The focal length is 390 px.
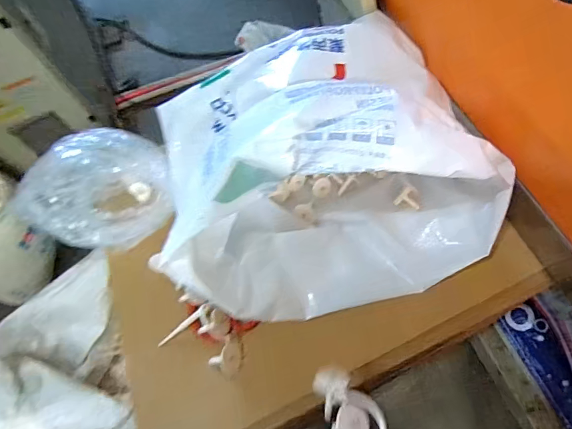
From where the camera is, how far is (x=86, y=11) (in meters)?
1.87

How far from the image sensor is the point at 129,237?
1.927ft

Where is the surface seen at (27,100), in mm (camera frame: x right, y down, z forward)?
(-775, -349, 1266)

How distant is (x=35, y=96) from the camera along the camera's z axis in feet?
4.14

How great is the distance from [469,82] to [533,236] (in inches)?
9.47

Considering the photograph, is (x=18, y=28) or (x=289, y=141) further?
(x=18, y=28)

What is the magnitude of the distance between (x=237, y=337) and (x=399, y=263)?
244 millimetres

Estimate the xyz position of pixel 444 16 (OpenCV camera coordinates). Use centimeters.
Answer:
(21.0, -26.2, 48.4)

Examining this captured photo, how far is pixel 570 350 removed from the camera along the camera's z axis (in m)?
0.87

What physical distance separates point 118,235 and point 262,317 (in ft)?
0.80

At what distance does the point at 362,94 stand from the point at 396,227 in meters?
0.22

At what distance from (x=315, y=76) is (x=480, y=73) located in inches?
8.46

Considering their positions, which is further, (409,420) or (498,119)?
(409,420)

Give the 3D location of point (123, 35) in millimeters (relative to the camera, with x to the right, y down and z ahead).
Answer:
(-795, -890, 2002)

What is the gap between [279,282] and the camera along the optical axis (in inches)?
20.63

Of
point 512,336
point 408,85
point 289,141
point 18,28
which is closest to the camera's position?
point 289,141

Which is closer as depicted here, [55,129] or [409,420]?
[409,420]

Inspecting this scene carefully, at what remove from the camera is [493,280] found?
504 mm

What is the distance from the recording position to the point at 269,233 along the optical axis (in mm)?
543

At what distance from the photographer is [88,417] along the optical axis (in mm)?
1201

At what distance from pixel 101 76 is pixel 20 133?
0.44 meters

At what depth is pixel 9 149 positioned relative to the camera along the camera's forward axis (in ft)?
4.41

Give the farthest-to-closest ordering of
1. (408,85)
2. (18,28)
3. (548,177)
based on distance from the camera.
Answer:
(18,28), (408,85), (548,177)
